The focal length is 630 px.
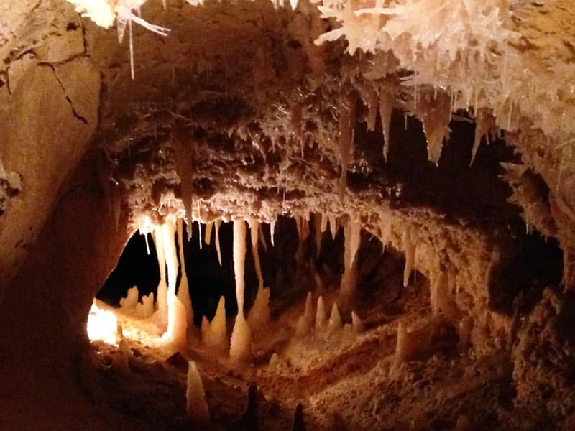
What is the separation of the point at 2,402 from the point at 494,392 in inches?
128

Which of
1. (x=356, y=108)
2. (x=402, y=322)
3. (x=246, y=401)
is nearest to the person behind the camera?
(x=356, y=108)

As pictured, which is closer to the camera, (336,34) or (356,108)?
(336,34)

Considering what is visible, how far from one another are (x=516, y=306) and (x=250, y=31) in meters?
3.10

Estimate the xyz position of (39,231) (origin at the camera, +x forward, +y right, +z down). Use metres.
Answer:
(3.34, -1.32, 0.09)

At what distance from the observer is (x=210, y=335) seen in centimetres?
704

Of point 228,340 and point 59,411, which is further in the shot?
point 228,340

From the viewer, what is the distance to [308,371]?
631 cm

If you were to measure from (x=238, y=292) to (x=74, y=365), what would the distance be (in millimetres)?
2926

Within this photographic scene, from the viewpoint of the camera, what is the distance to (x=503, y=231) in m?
4.90

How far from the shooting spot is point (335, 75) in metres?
3.35

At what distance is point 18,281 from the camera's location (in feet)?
10.9

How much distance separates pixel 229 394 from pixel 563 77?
385cm

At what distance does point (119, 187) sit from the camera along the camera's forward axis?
4391mm

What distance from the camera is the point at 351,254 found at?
22.8ft

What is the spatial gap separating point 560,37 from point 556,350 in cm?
260

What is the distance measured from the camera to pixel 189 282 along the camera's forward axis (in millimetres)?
9820

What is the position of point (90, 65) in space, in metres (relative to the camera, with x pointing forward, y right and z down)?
(3.10, -0.97, -0.74)

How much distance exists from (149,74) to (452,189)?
2374mm

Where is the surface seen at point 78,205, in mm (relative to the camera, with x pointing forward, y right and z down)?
(3916, -1304, -61)

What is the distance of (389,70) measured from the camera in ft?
10.4

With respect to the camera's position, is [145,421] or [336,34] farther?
[145,421]

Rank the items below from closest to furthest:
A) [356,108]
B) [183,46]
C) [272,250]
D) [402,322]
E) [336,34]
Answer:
[336,34] < [183,46] < [356,108] < [402,322] < [272,250]
